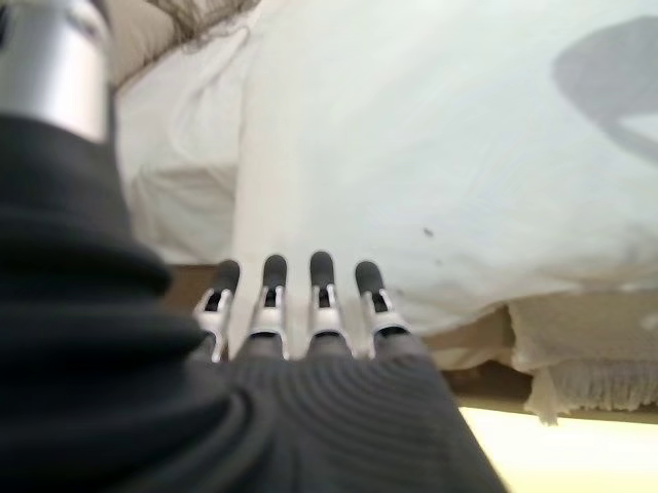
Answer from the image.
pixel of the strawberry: Strawberry not visible
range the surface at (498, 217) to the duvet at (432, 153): 0.07 m
